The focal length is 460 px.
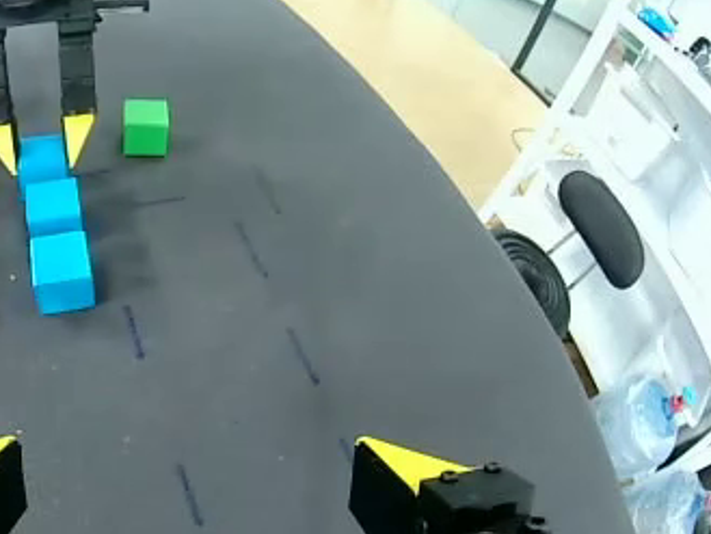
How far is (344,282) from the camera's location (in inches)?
11.36

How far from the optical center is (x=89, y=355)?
19.4 cm

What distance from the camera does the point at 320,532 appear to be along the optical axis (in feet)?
0.632

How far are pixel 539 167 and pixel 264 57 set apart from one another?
1.211 meters

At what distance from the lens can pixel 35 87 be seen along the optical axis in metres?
0.292

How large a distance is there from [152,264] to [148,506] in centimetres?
13.5

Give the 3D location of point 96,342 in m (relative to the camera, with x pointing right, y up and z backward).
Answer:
(-0.128, -0.038, -0.199)

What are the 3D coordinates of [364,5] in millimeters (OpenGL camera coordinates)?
(190, 1803, -2846)

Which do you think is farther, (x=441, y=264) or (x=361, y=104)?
(x=361, y=104)

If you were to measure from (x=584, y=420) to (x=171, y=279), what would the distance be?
0.313 metres

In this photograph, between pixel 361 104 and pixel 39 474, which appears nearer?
pixel 39 474

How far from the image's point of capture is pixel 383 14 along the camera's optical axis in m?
2.855

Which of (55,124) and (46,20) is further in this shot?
(55,124)

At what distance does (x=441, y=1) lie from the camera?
3.573 m

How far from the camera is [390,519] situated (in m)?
0.086

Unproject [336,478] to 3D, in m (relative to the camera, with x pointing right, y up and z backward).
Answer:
(-0.004, -0.104, -0.212)

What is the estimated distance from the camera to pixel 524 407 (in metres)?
0.290

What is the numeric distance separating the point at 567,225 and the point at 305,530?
1.462 m

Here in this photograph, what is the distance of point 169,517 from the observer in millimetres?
168

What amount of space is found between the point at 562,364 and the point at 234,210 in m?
0.273

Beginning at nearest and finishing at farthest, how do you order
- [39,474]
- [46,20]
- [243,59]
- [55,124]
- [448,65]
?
[39,474] → [46,20] → [55,124] → [243,59] → [448,65]

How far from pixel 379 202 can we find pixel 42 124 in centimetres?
26.5

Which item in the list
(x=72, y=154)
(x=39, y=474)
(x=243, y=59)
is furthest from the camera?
(x=243, y=59)
